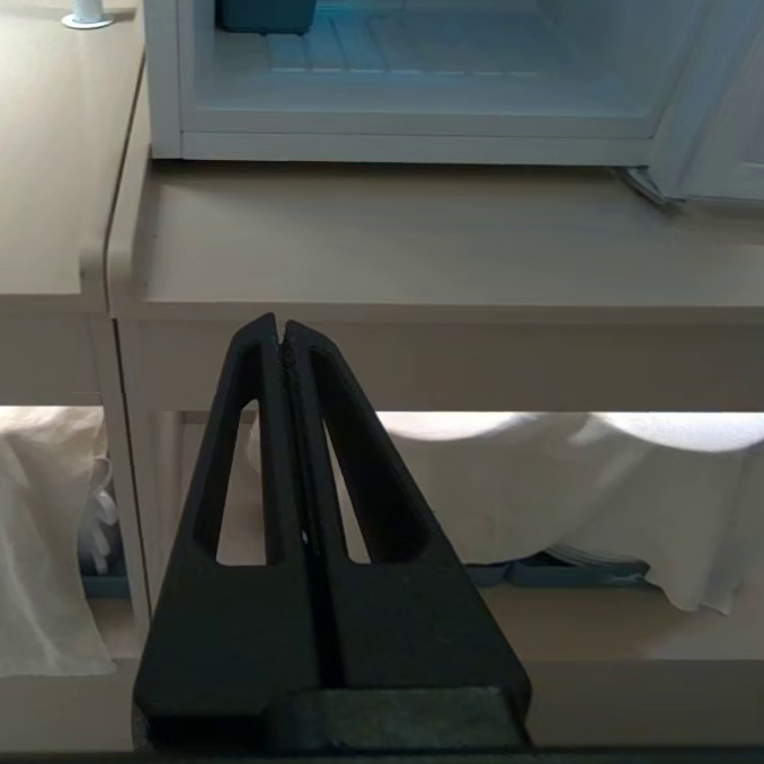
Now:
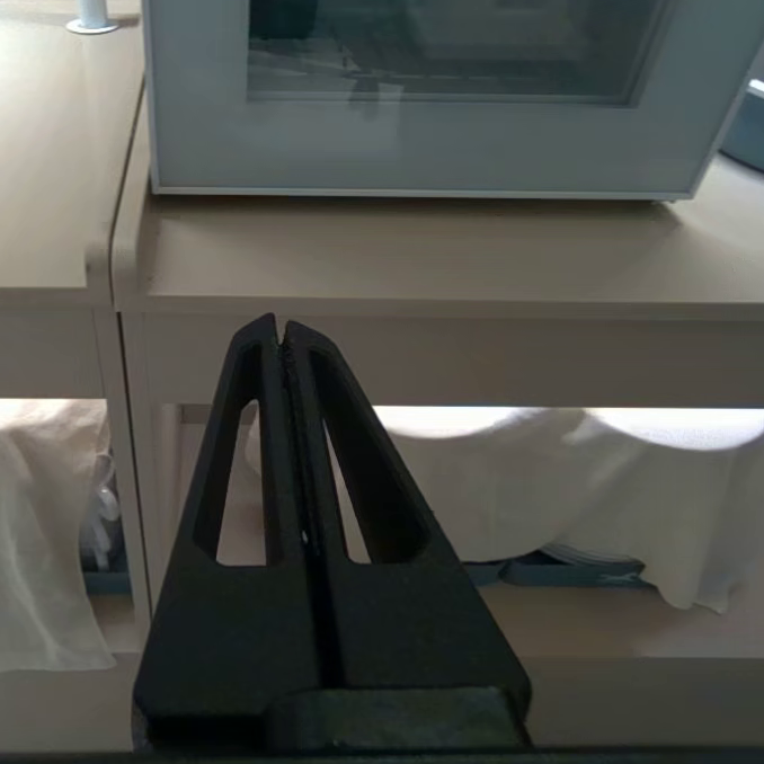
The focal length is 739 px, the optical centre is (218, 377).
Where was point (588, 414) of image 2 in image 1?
[594, 416]
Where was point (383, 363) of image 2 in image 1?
[387, 369]
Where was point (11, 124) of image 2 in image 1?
[4, 123]
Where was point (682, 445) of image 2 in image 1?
[689, 447]
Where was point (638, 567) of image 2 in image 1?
[643, 568]
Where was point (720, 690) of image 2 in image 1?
[726, 691]
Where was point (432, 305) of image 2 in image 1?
[436, 310]
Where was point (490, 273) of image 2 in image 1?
[496, 276]
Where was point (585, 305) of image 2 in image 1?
[594, 309]
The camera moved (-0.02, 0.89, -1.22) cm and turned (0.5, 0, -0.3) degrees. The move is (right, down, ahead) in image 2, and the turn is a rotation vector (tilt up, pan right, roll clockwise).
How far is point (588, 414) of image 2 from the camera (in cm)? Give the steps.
Match in image 1: (594, 416)
Lens distortion: small
Corrected for the turn = (594, 416) rotated by (-0.5, 0, 0.3) degrees = (594, 424)
Parallax in y = 424 - 414 = 10 px
Pixels from centre = 424 - 377 = 47 px
Depth = (focal length * move down - pixels from centre * move ahead) / parallax = (739 * 0.89 - 47 * (-1.22)) / 10 = (657.71 - (-57.34)) / 10 = 715.05 / 10 = 71.5 cm
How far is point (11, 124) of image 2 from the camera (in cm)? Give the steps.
Match in image 1: (4, 123)
Lens distortion: small
Corrected for the turn = (4, 123) rotated by (-0.5, 0, 0.3) degrees = (6, 129)
Parallax in x = 6 - 11 = -5 px, too small to triangulate
Depth by eye ≈ 61.7 cm
